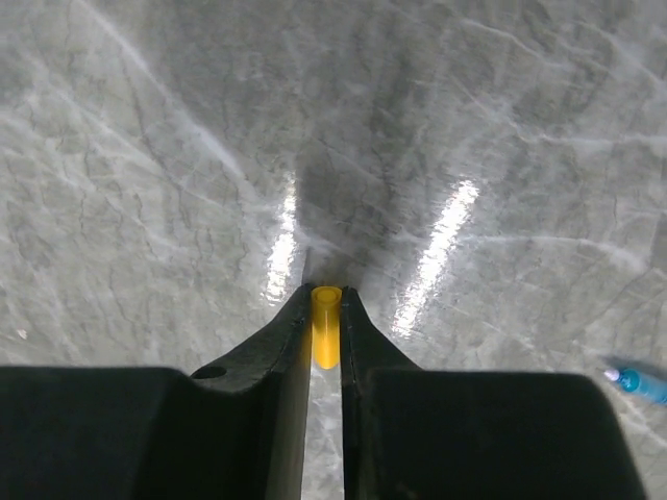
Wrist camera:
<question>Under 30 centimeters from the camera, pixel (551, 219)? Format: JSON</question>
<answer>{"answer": true}</answer>
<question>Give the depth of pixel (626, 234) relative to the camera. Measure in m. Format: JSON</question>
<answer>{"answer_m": 0.129}</answer>
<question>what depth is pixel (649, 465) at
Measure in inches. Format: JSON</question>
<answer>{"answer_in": 7.4}</answer>
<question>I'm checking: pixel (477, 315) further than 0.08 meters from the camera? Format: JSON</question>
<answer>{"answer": true}</answer>
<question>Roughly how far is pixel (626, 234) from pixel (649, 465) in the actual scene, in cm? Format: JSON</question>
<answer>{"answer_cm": 13.1}</answer>
